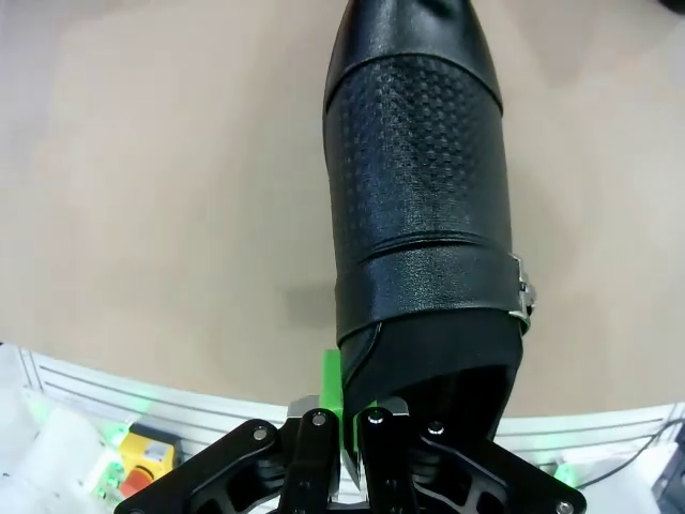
Operator: Compare the depth of the spot at pixel column 275, row 147 and the spot at pixel column 514, row 285; which is closer to the camera?
Robot: spot at pixel column 514, row 285
Operator: farther from camera: the spot at pixel column 515, row 489 or the spot at pixel column 591, row 27?
Robot: spot at pixel column 591, row 27
Operator: Are the camera and the spot at pixel column 592, row 179 separated by more than 10cm?
Robot: yes
Operator: Estimate the camera's range to the spot at pixel column 223, row 303. Measure in cm.
Robot: 23.0
Operator: The spot at pixel column 321, row 306 is how far from the camera in cm?
Robot: 22.4
